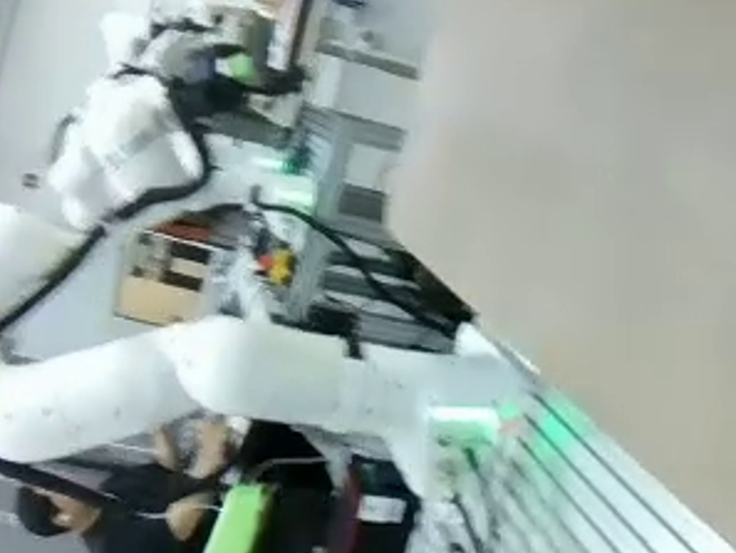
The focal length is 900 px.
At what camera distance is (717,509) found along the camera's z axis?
461 millimetres

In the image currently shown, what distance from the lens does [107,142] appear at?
116.8 cm

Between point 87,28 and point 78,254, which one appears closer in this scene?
point 78,254

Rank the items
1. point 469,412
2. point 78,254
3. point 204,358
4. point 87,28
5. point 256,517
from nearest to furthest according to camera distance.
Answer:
1. point 256,517
2. point 204,358
3. point 469,412
4. point 78,254
5. point 87,28

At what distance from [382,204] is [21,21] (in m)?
4.107

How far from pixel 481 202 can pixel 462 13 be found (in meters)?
0.322

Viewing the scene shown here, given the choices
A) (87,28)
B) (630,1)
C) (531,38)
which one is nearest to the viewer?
(630,1)

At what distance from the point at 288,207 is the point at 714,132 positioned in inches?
81.76

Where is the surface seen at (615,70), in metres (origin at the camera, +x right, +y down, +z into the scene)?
(0.194, -0.163, 0.669)

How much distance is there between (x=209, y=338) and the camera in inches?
38.39

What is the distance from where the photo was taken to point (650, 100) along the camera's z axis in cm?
61.2

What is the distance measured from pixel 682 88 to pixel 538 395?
51.1 cm

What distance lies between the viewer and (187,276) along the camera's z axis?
3560mm

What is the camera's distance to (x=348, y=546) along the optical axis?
2365mm

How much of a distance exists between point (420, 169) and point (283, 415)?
36.0 cm

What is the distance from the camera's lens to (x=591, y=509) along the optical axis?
0.852 m

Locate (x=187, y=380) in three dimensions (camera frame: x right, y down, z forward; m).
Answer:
(-0.205, 0.117, 0.984)

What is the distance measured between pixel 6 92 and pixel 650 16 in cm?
606.9

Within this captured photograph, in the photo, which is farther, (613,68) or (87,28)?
(87,28)

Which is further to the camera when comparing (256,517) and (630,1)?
(630,1)

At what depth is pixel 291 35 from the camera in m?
2.429

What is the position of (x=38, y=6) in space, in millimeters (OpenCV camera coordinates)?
(-2368, -1864, 5815)

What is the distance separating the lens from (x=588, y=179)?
0.684 meters
